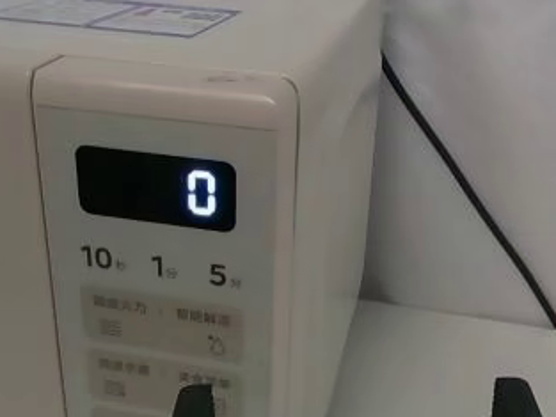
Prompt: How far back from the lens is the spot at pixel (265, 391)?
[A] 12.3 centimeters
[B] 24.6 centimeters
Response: [B]

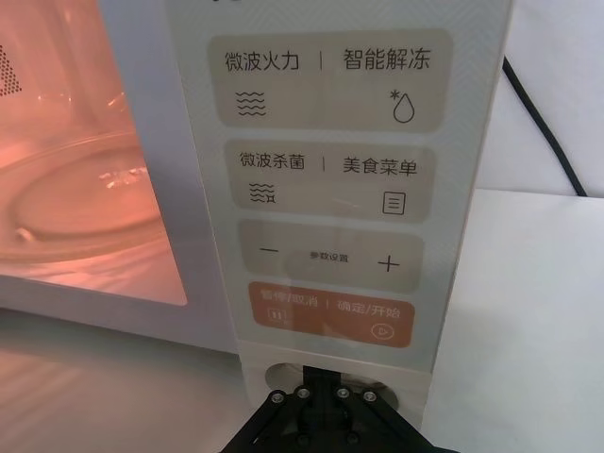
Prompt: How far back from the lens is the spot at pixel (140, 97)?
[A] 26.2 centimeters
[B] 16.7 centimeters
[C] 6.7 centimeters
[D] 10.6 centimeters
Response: [D]

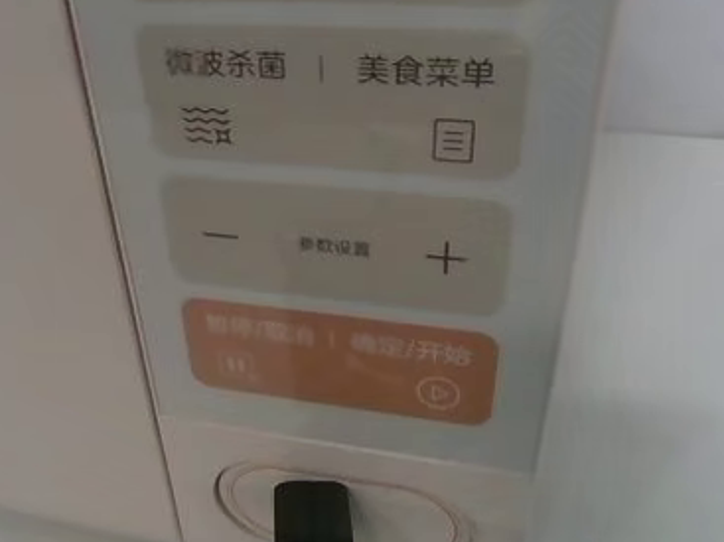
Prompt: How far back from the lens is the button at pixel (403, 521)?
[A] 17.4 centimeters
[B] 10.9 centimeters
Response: [A]

